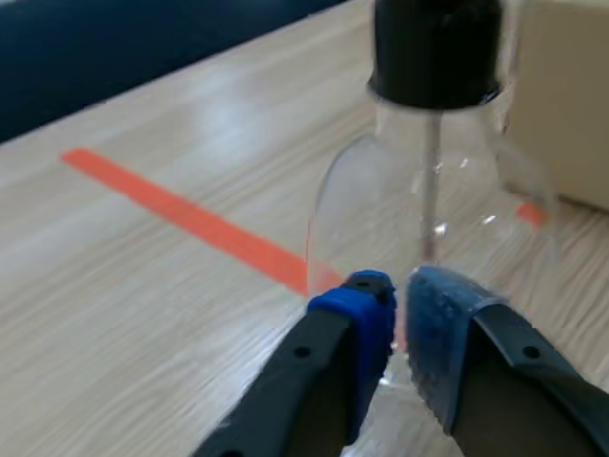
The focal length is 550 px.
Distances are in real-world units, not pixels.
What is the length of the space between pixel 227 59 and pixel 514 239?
0.452 m

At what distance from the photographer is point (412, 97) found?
15.3 cm

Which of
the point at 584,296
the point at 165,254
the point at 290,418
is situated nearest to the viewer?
the point at 290,418

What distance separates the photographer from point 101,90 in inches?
21.76

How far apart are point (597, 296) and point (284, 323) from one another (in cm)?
14.4

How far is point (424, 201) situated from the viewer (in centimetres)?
16.4

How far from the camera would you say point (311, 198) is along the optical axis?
0.338 m

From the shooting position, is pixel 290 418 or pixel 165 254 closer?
pixel 290 418

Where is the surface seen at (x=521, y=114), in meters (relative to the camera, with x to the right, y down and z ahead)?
(0.119, -0.063, 0.297)

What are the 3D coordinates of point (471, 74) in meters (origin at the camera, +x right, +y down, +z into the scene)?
(0.045, -0.042, 0.149)

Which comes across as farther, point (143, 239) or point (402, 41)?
point (143, 239)

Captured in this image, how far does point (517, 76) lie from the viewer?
28.9 cm

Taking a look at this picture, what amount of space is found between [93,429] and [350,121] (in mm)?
281

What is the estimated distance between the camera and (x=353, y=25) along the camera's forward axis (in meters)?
0.610

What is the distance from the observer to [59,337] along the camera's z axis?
268mm

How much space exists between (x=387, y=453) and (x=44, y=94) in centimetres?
46.9

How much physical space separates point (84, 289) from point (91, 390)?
73 millimetres

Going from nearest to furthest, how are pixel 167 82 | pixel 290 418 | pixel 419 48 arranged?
pixel 290 418 → pixel 419 48 → pixel 167 82

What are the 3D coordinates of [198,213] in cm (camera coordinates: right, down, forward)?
(-6.3, -0.8, 34.1)

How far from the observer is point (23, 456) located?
21.5 centimetres

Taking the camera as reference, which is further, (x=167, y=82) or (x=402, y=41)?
(x=167, y=82)

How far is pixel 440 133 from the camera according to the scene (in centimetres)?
15.8

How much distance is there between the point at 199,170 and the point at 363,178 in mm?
231
